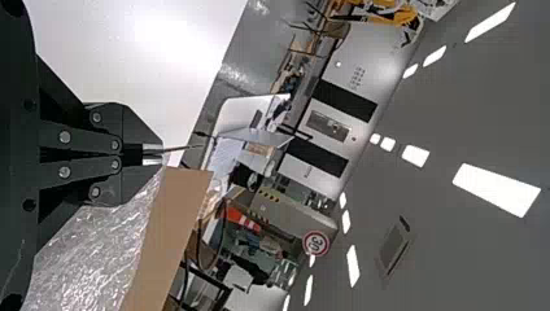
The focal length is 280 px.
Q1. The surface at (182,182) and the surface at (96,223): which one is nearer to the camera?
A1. the surface at (96,223)

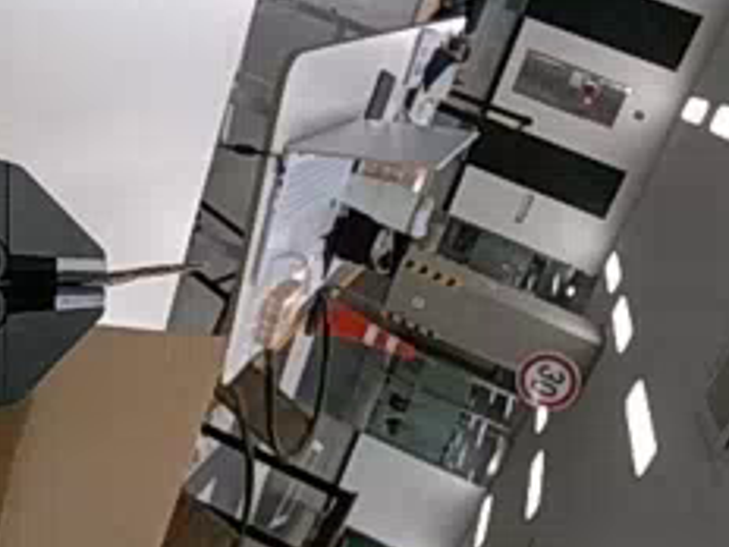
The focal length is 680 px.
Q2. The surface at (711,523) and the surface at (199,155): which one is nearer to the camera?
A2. the surface at (199,155)

